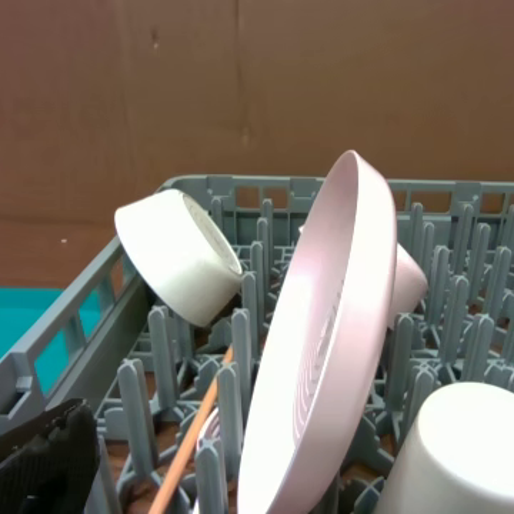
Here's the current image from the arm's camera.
<question>Ignoring left-right and up-down, how far ahead of the fingers along the gripper's pointing direction is the pale pink bowl located at (311, 421)? [mm] Number only.</question>
<answer>34</answer>
<question>Ignoring left-right and up-down, how far ahead of the fingers along the gripper's pointing direction is the wooden stick? [mm] Number only.</question>
<answer>102</answer>
<question>From the wrist cam's point of view, where is the wooden stick relative to the gripper's aim, horizontally and vertically? [mm] Number only. Use signs: + is right and down.</question>
<answer>[-75, 134]</answer>
<question>In which direction and by how much should the end effector translate sideways to align with the pale pink bowl located at (311, 421)? [mm] Number only. Use signs: + is right.</question>
<answer>-1</answer>
